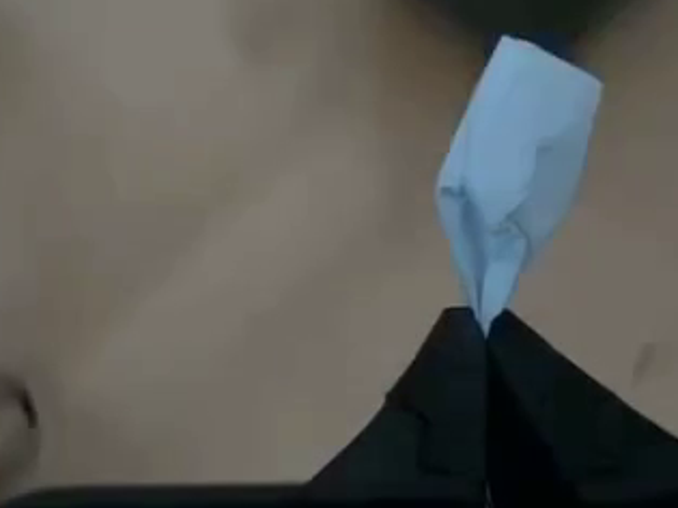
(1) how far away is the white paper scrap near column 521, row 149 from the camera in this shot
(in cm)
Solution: ~10.8 cm.
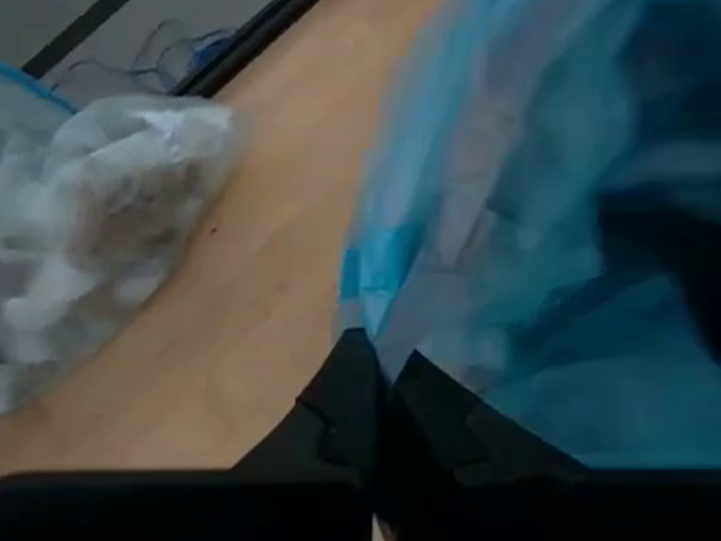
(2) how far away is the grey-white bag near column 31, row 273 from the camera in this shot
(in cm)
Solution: ~34.8 cm.
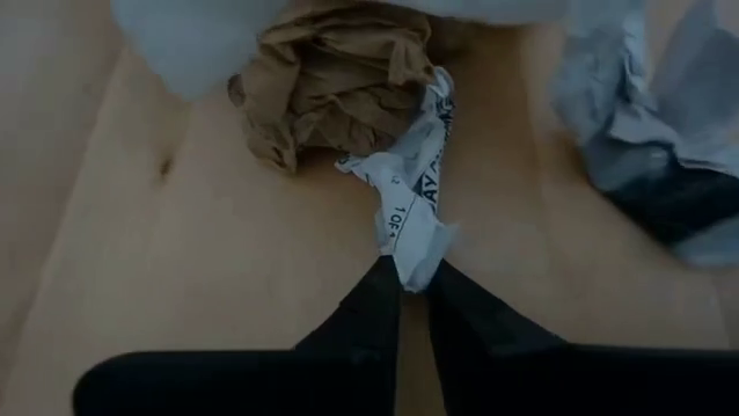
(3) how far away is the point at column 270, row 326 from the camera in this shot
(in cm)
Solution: ~11.5 cm.
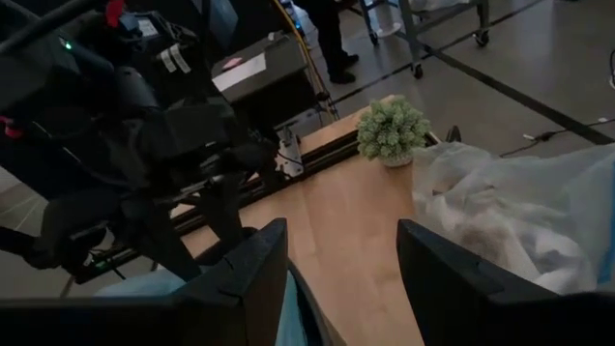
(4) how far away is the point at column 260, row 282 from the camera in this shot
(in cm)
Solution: ~6.8 cm.
